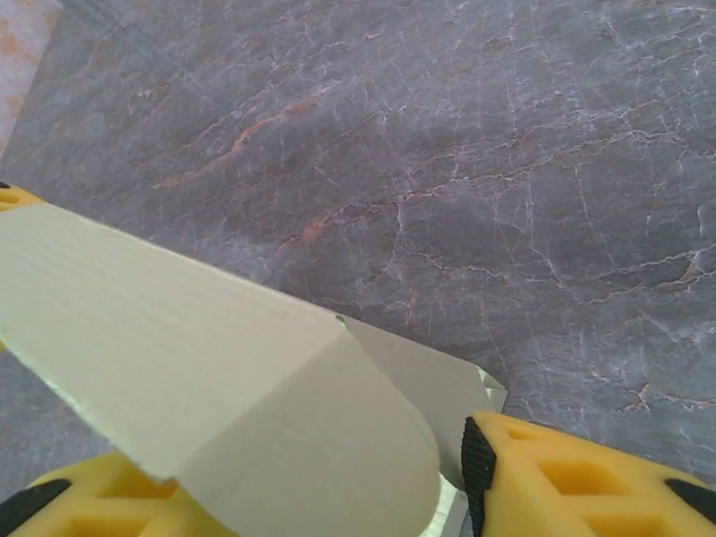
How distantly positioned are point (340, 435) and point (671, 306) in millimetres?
169

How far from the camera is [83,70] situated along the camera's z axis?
1.721 feet

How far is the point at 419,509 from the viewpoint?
70 millimetres

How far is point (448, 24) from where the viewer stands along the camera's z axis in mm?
268

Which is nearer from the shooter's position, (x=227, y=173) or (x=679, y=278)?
(x=679, y=278)

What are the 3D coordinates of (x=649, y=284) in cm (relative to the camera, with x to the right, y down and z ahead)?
(12.1, 0.7, 18.0)

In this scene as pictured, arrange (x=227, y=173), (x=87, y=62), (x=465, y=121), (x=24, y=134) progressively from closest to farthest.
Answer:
(x=465, y=121) < (x=227, y=173) < (x=87, y=62) < (x=24, y=134)

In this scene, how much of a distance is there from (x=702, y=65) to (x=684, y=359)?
0.13m

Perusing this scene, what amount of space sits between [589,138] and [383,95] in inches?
5.03

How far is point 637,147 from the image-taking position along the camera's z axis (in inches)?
7.73

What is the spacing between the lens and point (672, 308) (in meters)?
0.17

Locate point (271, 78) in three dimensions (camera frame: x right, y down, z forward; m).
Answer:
(-0.067, -0.147, 0.341)

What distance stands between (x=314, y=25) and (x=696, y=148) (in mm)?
266

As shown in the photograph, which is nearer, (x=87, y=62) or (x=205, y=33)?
(x=205, y=33)

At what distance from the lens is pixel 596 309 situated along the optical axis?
0.617 ft

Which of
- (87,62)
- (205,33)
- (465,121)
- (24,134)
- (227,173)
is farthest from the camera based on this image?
(24,134)

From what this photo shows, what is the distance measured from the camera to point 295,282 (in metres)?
0.28

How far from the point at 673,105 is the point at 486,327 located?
0.425 ft

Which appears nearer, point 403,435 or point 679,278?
point 403,435

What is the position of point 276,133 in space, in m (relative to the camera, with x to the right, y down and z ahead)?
(-0.059, -0.098, 0.320)

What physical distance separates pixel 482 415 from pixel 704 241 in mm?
151

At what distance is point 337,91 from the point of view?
11.86 inches

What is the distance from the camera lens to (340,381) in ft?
0.22
